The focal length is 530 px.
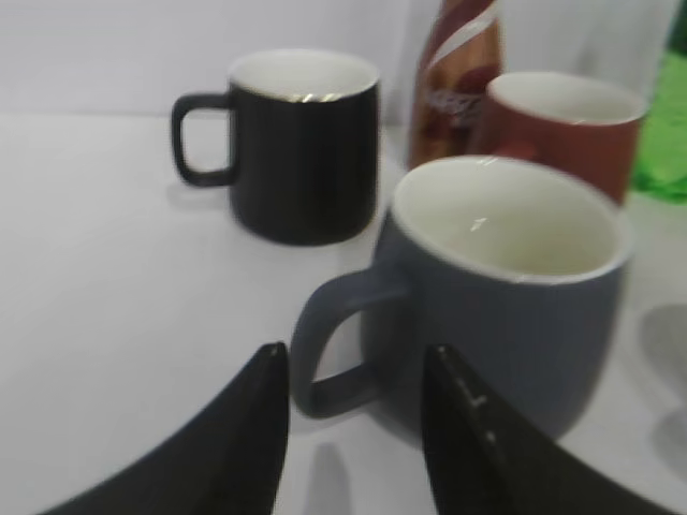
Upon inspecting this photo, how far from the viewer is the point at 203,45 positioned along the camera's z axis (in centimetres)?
41.1

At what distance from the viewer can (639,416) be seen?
20.8 centimetres

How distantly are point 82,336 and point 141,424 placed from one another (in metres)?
0.058

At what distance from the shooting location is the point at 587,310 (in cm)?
15.3

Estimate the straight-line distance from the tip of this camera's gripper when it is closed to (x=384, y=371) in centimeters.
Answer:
6.9

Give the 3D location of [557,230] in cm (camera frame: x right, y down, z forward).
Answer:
(7.6, -0.3, 18.9)

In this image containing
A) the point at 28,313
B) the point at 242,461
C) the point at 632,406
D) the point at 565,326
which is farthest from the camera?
the point at 28,313

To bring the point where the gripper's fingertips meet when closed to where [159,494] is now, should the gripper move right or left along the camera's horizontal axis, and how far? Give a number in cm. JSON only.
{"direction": "left", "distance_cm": 2.5}

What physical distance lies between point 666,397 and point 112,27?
0.420m

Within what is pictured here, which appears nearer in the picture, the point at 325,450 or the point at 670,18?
the point at 325,450

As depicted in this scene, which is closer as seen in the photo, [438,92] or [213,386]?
[213,386]

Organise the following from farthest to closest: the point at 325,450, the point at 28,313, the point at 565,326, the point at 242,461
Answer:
the point at 28,313 → the point at 325,450 → the point at 565,326 → the point at 242,461

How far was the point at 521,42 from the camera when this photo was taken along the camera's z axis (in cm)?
42.6

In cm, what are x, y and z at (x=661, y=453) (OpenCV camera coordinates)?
(11.6, 7.8, 19.4)

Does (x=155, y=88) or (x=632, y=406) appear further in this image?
(x=155, y=88)

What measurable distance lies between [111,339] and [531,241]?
0.177 metres

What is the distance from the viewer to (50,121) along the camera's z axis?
1.362 feet

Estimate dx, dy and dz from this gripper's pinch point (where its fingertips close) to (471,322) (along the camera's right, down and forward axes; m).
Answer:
(0.034, -0.008, 0.031)

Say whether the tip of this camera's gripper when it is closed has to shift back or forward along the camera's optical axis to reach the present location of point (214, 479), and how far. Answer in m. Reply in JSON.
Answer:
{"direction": "back", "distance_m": 0.052}

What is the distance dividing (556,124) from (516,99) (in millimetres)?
56

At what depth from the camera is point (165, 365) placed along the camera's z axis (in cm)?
21.7

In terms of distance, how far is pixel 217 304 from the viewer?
0.820ft

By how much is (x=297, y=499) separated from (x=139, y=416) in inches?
2.67

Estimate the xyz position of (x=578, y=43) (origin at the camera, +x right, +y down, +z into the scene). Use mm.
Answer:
(189, -158, 429)

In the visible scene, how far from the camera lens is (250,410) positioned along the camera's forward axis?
8.7 cm

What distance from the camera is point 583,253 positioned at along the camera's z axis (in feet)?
0.608

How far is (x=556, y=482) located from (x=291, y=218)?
22.7 centimetres
